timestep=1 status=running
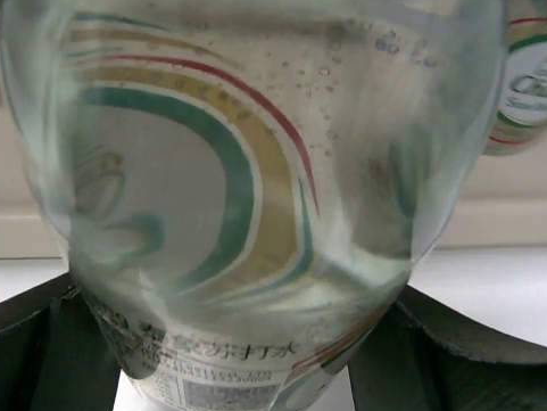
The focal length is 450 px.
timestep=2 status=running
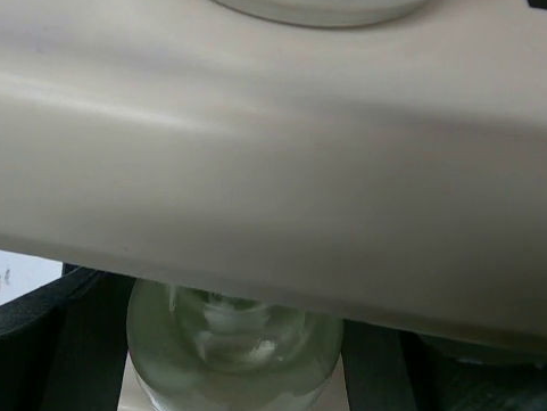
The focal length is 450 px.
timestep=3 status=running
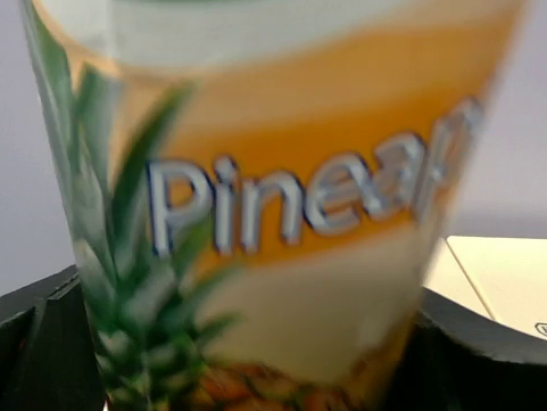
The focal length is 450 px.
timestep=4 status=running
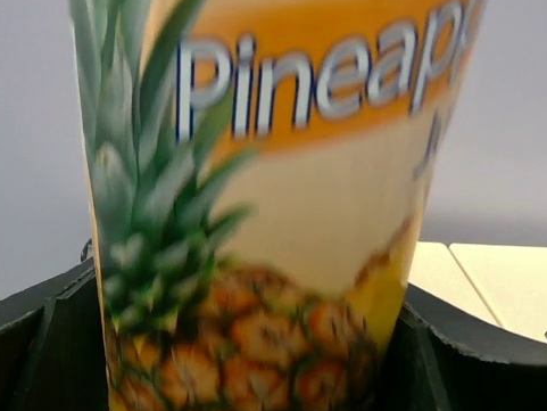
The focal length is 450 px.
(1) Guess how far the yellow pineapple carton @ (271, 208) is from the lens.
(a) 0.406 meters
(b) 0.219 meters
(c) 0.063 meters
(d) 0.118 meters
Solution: c
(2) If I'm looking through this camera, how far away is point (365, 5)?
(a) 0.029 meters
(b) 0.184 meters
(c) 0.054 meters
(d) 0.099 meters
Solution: c
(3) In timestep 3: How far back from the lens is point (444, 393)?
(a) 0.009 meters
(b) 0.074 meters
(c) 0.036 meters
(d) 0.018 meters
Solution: b
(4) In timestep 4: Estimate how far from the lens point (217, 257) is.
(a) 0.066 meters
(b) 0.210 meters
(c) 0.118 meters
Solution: a
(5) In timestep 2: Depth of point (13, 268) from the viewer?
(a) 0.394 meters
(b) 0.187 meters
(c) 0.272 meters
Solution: c
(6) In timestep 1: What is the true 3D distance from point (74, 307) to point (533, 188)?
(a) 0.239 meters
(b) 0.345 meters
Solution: a
